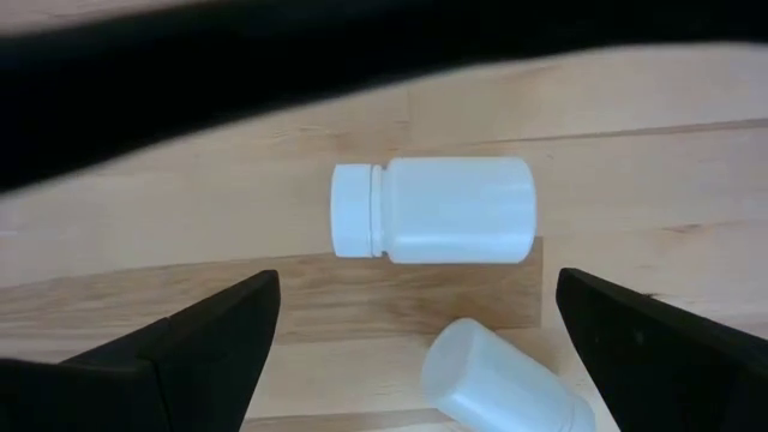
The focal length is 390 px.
**Does the small white plastic pill bottle located at (430,210) lie closer than 10 mm to the tips of the claw? Return a boolean.**
false

**Could you estimate how far the cap located at (351,184) is from the fingertips of the gripper? Report lengths in mm.**
47 mm

